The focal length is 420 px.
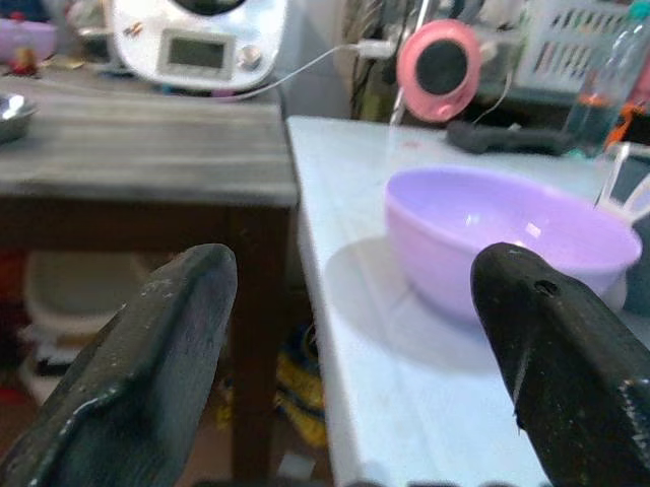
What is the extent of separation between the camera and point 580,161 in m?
0.674

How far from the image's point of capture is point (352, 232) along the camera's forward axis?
345 millimetres

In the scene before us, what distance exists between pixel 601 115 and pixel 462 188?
20.26 inches

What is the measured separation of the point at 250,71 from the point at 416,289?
0.590 metres

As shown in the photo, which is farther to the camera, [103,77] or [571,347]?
[103,77]

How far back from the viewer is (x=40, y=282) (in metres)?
0.843

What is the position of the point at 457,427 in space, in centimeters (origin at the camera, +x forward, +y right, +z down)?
(18.3, 5.7, 8.3)

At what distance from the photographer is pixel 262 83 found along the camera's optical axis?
750 millimetres

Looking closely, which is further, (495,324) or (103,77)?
(103,77)

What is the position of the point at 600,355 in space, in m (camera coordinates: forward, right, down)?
(0.060, 0.040, 0.017)

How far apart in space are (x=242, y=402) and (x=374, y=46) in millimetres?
663

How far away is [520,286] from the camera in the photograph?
81 mm

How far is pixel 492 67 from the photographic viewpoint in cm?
74.2

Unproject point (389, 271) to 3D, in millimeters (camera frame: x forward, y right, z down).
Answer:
(296, 43, 22)

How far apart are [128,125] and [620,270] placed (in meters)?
0.549

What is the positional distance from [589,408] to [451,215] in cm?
25.8

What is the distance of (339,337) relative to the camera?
0.230 metres

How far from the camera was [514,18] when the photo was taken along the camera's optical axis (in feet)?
2.451

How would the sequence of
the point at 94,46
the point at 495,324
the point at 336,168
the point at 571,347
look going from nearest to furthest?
the point at 571,347, the point at 495,324, the point at 336,168, the point at 94,46

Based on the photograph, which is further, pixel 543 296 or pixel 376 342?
pixel 376 342

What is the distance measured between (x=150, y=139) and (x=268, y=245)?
20.1cm

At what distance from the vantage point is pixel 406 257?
24.3 centimetres

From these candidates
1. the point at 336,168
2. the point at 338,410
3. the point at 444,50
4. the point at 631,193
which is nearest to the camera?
the point at 338,410
